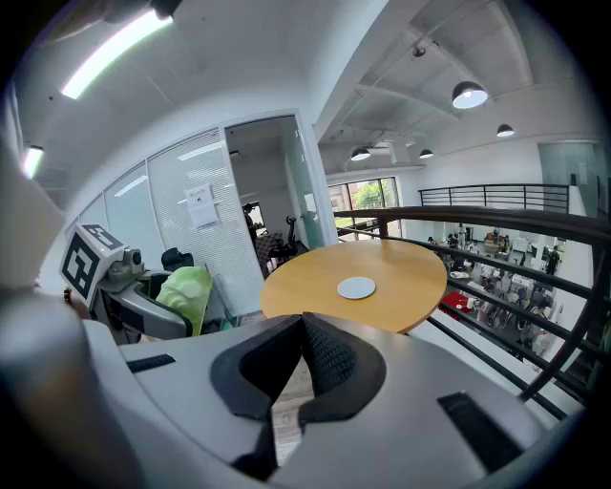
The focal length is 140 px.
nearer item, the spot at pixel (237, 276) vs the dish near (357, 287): the dish near (357, 287)
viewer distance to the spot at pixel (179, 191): 50.8 inches
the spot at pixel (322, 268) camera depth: 32.5 inches
